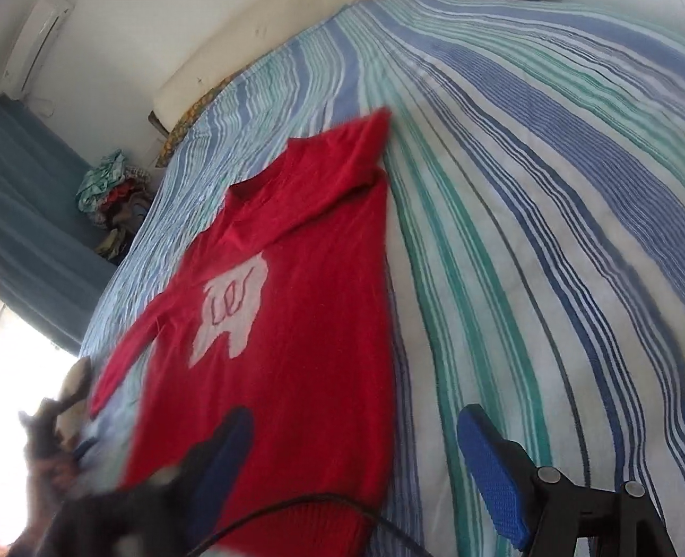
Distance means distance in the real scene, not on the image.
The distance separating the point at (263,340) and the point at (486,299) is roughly 164 mm.
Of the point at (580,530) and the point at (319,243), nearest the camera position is the point at (580,530).
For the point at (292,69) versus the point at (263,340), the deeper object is the point at (292,69).
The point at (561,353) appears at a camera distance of 124 mm.
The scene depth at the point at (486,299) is 164 mm.
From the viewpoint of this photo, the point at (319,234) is 286 mm away.
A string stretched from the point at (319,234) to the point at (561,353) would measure 213 mm.
